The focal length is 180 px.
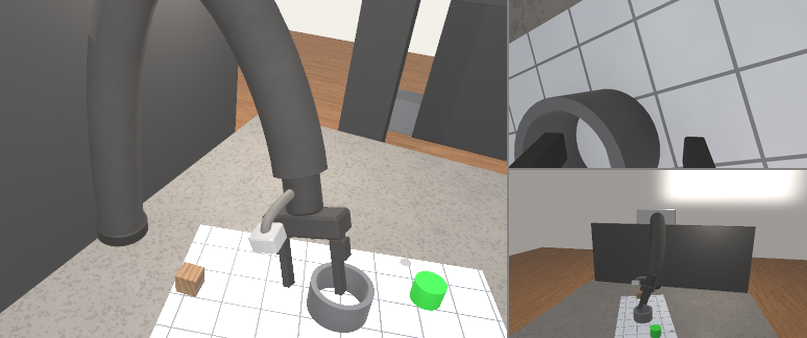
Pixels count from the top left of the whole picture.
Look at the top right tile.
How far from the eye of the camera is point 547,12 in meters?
0.175

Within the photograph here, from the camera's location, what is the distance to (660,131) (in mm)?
138

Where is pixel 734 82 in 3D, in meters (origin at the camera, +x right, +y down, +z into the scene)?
(0.050, -0.001, 0.117)

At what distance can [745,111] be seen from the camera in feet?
0.379

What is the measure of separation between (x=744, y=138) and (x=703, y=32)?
74mm

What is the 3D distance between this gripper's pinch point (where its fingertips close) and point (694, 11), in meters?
0.099

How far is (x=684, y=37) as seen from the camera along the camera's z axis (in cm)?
12.6

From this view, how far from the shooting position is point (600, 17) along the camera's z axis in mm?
150

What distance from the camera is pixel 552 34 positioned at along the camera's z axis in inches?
6.74

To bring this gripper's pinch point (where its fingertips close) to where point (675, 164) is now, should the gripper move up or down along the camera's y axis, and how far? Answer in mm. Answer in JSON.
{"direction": "down", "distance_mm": 22}

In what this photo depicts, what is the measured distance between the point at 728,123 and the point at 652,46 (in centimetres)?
7.6

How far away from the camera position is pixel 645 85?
14.0 cm

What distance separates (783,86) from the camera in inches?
4.22

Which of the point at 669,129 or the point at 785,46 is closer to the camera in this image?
the point at 785,46

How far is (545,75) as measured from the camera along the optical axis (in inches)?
7.03

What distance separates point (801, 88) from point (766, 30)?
1.52 inches

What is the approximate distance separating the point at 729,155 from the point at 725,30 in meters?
0.083

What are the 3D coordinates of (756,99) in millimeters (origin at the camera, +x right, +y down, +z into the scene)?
(61, 9, 113)

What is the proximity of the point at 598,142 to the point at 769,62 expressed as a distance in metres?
0.146

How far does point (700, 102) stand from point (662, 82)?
1.24 inches

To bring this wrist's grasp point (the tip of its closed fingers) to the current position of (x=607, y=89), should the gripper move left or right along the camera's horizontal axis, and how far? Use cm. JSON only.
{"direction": "left", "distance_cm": 2.0}

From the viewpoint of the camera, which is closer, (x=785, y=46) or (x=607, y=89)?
(x=785, y=46)

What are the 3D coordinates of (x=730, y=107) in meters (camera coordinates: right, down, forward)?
(0.047, 0.015, 0.119)

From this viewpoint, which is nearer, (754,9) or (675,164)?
(754,9)

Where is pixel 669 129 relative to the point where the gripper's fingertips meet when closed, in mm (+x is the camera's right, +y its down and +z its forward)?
(29, -4, 25)
